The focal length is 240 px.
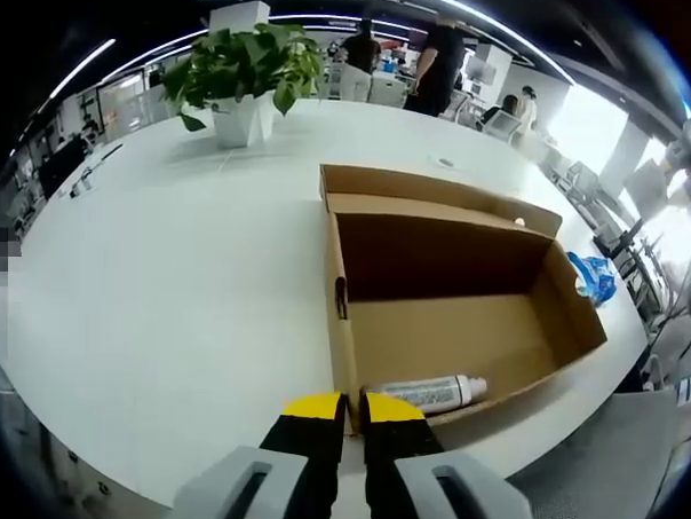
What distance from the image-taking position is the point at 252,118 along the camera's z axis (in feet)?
1.38

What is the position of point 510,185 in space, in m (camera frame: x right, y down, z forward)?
(0.463, -0.225, 0.545)

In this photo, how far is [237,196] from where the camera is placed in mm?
342

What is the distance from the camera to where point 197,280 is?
0.24m

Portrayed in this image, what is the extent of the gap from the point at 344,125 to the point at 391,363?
2.085 ft

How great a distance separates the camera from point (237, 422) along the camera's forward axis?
5.94 inches

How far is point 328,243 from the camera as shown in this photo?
7.24 inches

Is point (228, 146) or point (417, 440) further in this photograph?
point (228, 146)

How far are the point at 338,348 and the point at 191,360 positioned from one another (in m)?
0.15

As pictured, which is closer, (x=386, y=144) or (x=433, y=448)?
(x=433, y=448)

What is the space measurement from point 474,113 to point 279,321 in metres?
3.56

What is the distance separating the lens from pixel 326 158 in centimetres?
44.9

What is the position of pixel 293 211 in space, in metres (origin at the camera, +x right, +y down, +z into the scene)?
(-0.072, -0.068, 0.327)

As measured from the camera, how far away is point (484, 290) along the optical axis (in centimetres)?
27.0

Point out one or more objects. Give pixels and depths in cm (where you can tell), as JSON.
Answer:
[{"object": "white table", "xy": [184, 281], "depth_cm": 23.4}, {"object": "open cardboard shoe box", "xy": [435, 328], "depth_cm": 22.7}, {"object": "blue packet", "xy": [594, 276]}, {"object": "potted plant", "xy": [246, 81]}]

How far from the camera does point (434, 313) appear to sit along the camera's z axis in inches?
9.44

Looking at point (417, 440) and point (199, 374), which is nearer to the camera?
point (417, 440)

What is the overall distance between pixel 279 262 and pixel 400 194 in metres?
0.20
